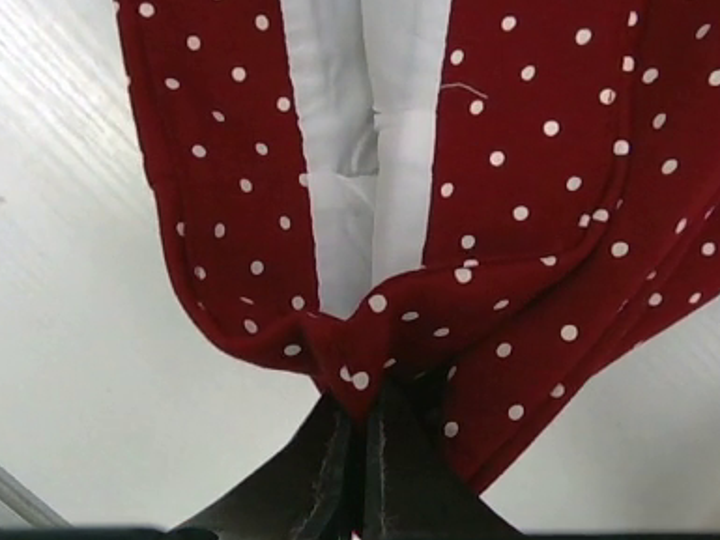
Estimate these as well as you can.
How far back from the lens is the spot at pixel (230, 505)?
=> About 0.085m.
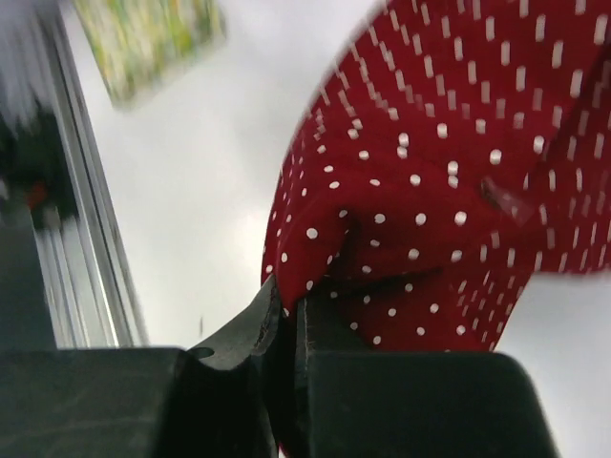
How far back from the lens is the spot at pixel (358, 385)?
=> About 0.032m.
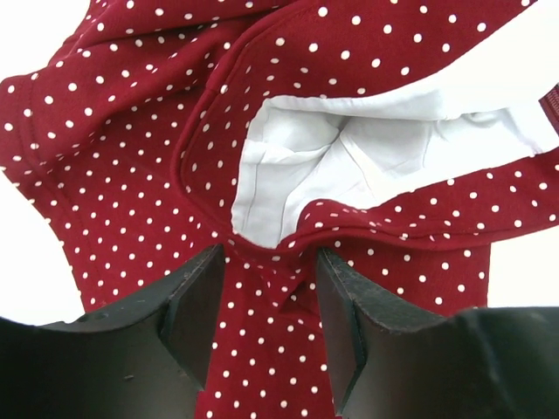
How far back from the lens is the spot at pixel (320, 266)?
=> About 0.125m.
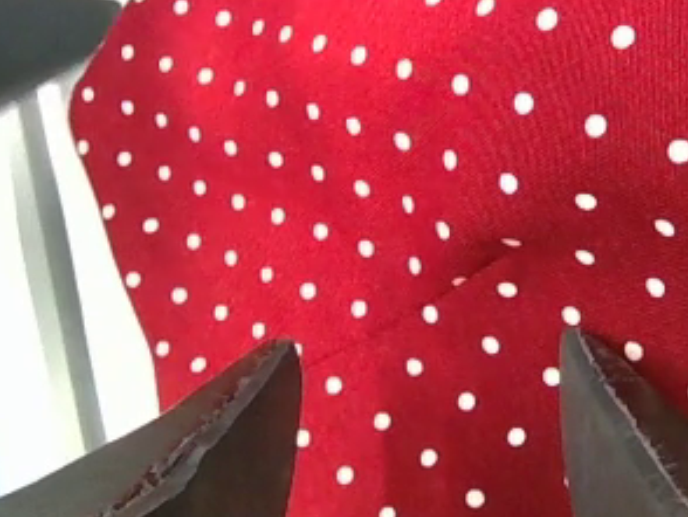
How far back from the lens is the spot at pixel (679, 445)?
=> About 0.092m.
